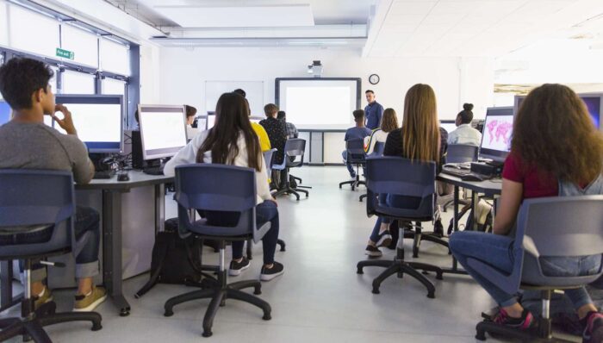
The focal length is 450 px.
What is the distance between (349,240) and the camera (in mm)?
3965

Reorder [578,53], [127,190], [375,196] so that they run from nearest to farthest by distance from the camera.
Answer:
1. [127,190]
2. [375,196]
3. [578,53]

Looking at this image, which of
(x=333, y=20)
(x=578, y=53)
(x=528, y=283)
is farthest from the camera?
(x=578, y=53)

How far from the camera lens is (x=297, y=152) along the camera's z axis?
20.8 feet

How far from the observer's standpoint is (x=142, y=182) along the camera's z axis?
243cm

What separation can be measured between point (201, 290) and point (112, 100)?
53.8 inches

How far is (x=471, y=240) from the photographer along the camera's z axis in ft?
6.60

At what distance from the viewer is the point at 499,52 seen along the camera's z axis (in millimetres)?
9266

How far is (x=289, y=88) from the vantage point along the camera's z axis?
10336 mm

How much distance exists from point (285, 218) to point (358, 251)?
4.60 feet

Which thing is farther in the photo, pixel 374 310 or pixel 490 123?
pixel 490 123

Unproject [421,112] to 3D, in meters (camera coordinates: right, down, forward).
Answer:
(0.75, -0.37, 2.81)

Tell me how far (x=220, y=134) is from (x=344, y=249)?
1.71 metres

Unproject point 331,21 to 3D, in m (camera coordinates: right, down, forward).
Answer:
(0.63, -3.18, 9.50)

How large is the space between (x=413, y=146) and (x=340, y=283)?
0.99 metres

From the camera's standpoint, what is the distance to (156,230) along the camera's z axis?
3096 mm

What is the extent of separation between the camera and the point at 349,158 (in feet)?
22.0

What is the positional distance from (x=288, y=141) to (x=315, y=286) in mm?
3307

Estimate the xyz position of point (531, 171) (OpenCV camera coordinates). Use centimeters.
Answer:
(92, 0, 179)

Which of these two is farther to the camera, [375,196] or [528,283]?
[375,196]

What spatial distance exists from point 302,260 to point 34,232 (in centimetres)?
191

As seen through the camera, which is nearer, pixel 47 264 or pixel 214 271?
pixel 47 264

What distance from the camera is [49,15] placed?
7301 millimetres
